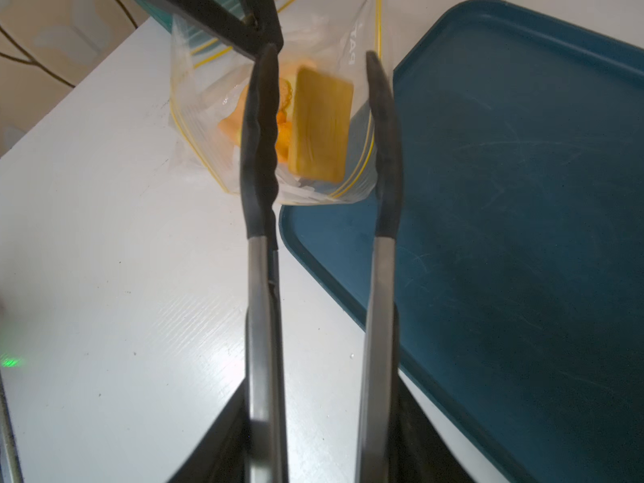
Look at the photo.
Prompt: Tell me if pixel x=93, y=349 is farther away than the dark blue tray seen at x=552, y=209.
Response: Yes.

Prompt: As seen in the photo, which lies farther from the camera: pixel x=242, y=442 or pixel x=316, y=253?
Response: Given pixel x=242, y=442 and pixel x=316, y=253, the farther one from the lens is pixel x=316, y=253.

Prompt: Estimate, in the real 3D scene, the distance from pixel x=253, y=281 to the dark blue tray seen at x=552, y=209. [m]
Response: The estimated distance from the dark blue tray seen at x=552, y=209 to pixel x=253, y=281 is 0.209 metres.

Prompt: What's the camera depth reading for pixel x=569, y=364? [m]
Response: The camera's distance to pixel x=569, y=364 comes out to 0.165 metres.

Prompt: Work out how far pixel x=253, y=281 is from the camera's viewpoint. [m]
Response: The depth of pixel x=253, y=281 is 0.078 metres.

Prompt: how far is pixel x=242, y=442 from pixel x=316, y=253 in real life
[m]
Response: The direct distance between pixel x=316, y=253 and pixel x=242, y=442 works out to 0.152 metres.

